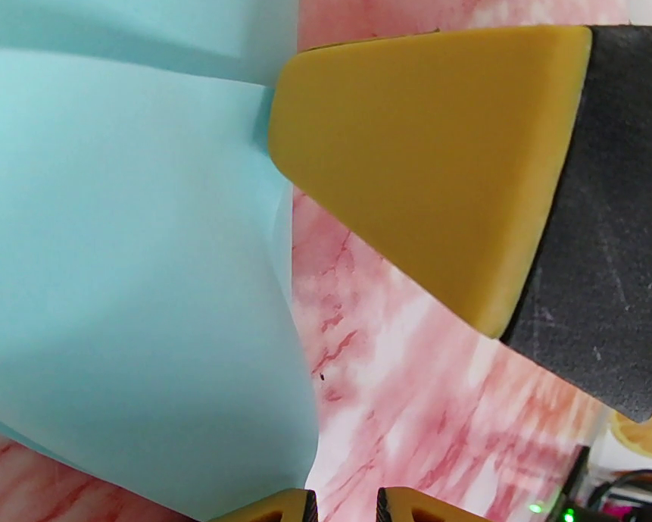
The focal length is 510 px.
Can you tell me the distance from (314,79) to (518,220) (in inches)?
1.24

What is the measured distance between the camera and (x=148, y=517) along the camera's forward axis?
7.1 centimetres

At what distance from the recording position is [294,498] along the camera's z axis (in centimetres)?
8.3

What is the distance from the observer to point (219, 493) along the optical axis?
3.22 inches

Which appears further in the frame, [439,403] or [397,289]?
[439,403]

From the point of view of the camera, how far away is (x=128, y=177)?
6.3cm

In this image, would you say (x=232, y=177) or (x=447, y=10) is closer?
(x=232, y=177)

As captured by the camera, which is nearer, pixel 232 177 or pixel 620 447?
pixel 232 177

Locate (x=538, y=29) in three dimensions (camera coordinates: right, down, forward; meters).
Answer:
(0.021, -0.023, 0.043)

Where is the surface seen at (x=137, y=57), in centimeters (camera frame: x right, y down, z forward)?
(-2.5, -2.7, 6.1)

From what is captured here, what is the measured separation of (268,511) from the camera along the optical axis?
0.260ft

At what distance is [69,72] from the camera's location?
0.176 ft

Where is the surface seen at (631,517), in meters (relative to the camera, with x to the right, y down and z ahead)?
(0.275, 0.235, 0.353)

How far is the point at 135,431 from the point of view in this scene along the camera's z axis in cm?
6.8

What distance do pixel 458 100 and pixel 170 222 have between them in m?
0.04

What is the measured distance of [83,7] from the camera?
0.05 meters

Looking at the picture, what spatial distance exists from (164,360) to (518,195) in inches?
2.07

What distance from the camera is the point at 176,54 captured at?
0.07 meters

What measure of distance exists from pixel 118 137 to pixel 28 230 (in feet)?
0.06

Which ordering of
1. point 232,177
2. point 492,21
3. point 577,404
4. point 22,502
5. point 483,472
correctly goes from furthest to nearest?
point 577,404 > point 483,472 > point 492,21 > point 232,177 > point 22,502

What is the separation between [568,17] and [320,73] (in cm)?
21.3

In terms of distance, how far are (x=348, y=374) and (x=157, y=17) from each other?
79mm

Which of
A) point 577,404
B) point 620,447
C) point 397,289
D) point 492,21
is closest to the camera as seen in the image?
point 397,289
